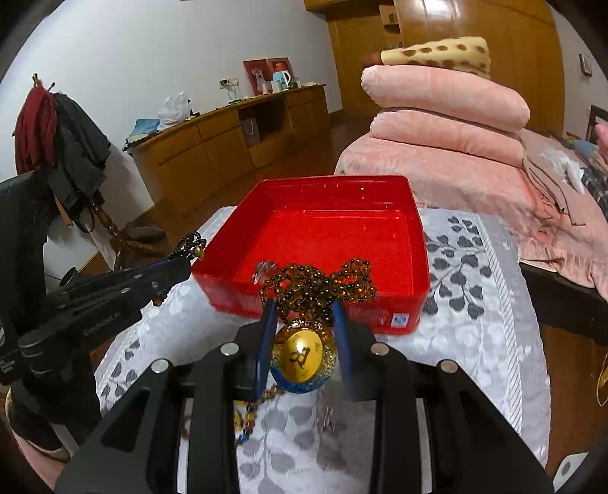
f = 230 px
- Please report the distance between the lens and pixel (369, 68).
- 0.663 metres
- Roughly how much farther back than pixel (170, 306) is pixel (384, 201)?
- 0.068 metres
- What depth would a depth sensor at the camera report for pixel (208, 403)?
- 0.052 metres
